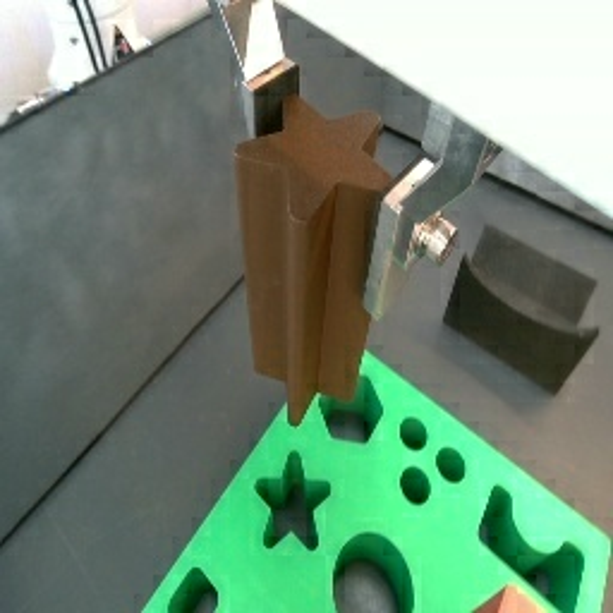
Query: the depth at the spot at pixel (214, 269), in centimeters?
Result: 42.7 centimeters.
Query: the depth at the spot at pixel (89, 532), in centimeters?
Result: 31.2 centimeters.
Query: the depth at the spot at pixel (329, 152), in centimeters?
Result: 12.7 centimeters.
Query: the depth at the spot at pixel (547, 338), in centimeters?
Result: 34.2 centimeters.
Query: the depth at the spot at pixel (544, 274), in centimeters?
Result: 41.2 centimeters.
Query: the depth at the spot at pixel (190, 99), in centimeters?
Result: 42.0 centimeters.
